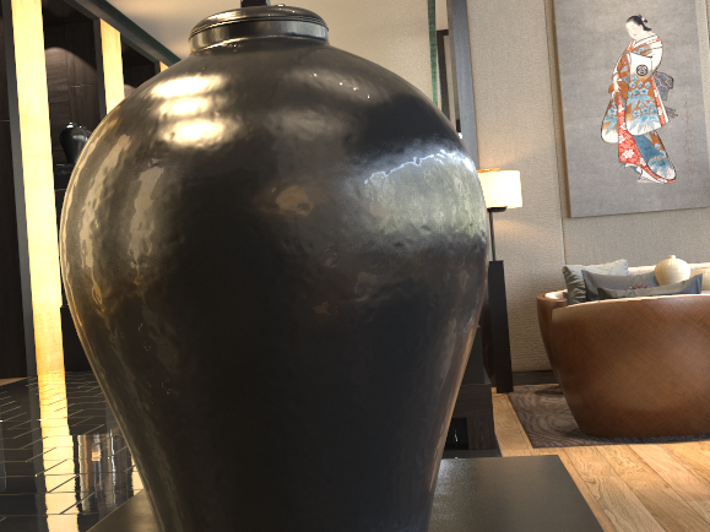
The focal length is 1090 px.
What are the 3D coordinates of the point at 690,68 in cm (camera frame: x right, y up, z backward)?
(205, 121, -685)

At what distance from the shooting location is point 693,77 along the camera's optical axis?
270 inches

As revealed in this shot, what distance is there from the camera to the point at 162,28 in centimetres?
1508

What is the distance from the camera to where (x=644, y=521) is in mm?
3303

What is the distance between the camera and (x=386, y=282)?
0.67m

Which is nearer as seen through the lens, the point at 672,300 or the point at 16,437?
the point at 672,300

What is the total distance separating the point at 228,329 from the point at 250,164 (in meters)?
0.10

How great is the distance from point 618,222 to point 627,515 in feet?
12.4

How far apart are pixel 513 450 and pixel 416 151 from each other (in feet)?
13.4

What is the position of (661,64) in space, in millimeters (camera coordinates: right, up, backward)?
(1875, 1242, -6864)

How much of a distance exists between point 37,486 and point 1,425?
7.45 ft

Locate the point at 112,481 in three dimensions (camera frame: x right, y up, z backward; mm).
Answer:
(-1002, -890, -4427)

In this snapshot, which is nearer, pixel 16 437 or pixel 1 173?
pixel 16 437

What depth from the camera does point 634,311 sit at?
456 centimetres

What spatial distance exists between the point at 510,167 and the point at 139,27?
30.2 feet

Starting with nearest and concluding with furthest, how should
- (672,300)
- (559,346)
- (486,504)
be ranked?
(486,504), (672,300), (559,346)

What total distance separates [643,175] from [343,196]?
648 cm

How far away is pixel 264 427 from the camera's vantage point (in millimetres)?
674

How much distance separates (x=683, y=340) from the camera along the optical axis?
455 cm

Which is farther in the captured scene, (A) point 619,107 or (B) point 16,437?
(A) point 619,107

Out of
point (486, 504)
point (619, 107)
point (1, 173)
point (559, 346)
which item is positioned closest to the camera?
point (486, 504)

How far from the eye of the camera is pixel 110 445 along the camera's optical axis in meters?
5.42

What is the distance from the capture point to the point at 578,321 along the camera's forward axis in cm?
471
